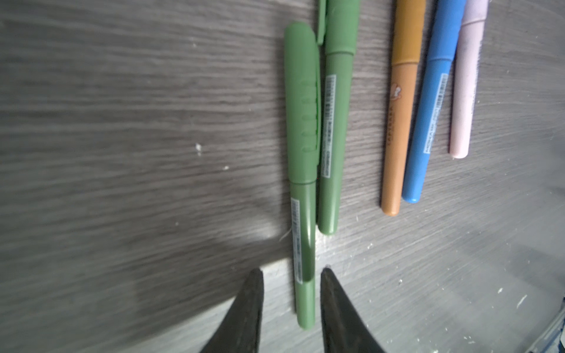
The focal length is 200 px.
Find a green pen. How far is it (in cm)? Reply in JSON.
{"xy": [301, 48], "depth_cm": 7.5}
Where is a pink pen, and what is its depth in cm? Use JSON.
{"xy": [469, 42], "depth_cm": 12.5}
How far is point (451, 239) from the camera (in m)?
0.17
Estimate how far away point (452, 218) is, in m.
0.17
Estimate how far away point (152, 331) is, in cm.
7.9
